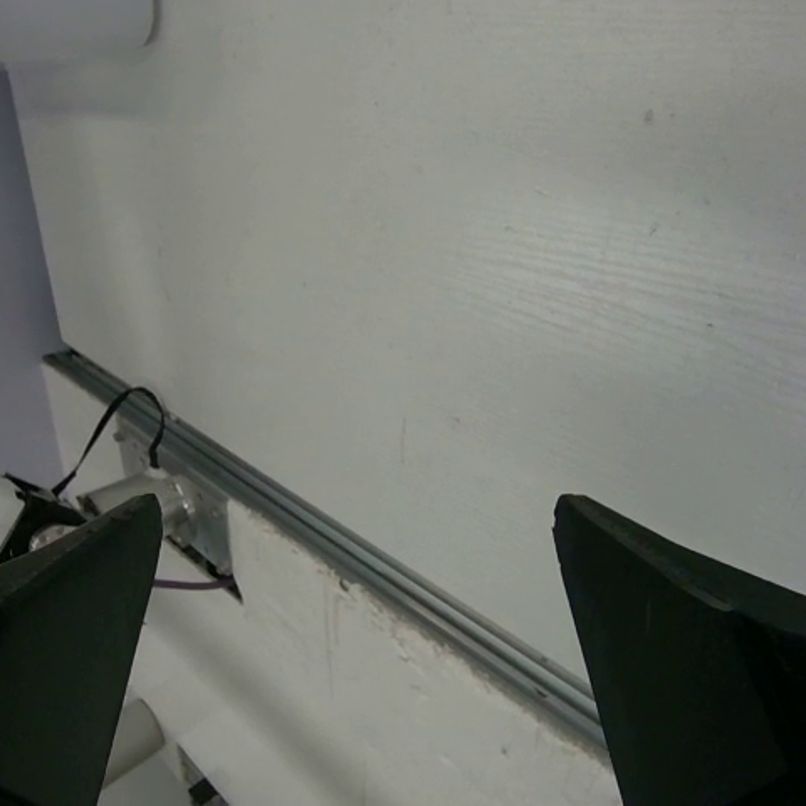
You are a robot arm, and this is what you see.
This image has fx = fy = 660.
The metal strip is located 270 mm from the end effector's fingertips.
